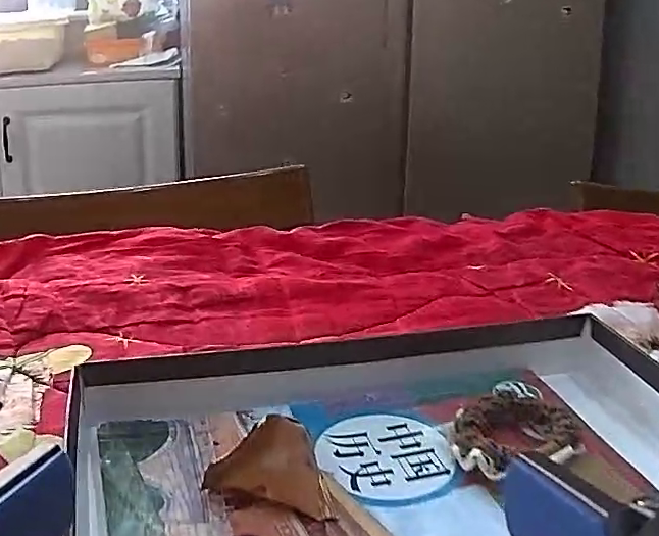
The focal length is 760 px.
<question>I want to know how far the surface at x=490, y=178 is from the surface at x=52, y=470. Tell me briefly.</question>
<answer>Roughly 62.2 in in a straight line.</answer>
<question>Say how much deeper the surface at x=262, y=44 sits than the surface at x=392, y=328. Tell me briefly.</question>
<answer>by 36.5 in</answer>
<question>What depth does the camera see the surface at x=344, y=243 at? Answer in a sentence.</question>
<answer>It's 26.8 in away.</answer>
